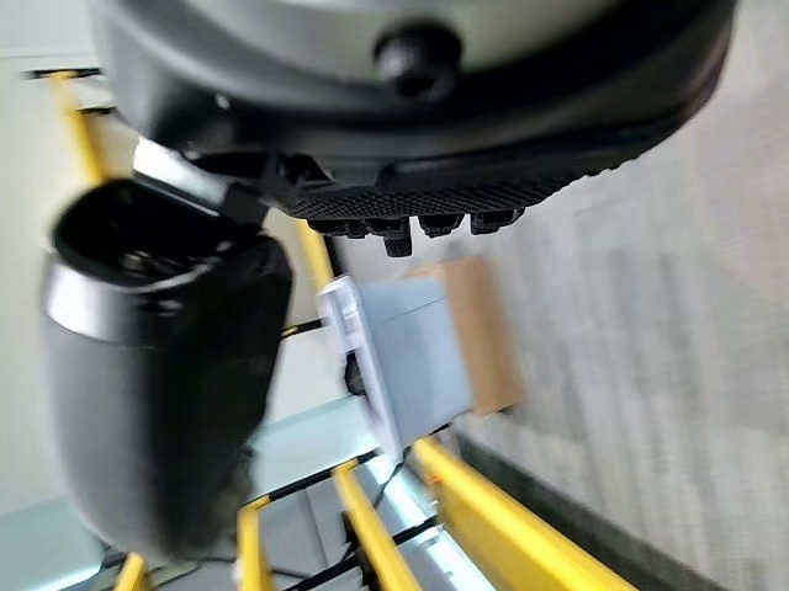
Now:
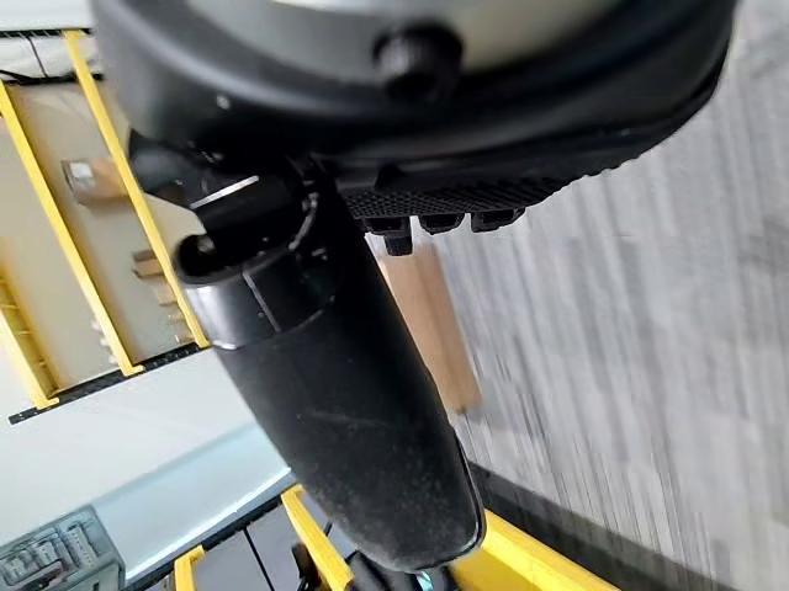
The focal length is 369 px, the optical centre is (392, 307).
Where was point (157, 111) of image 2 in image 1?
on the gripper
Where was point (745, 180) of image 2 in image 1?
out of view
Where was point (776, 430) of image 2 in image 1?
out of view
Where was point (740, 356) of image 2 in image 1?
out of view
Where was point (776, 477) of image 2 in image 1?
out of view
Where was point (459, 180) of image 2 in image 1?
on the gripper
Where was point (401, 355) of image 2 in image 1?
on the gripper
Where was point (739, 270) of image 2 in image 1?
out of view
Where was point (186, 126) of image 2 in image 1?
on the gripper
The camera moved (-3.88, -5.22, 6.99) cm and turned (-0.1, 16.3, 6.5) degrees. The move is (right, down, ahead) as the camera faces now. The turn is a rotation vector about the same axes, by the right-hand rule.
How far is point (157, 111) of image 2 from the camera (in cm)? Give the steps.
In image 1: it moves with the camera, so can't triangulate
Estimated depth ≈ 5.9 cm
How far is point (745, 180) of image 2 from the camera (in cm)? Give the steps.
In image 1: out of view, so can't triangulate
Estimated depth ≈ 47.8 cm
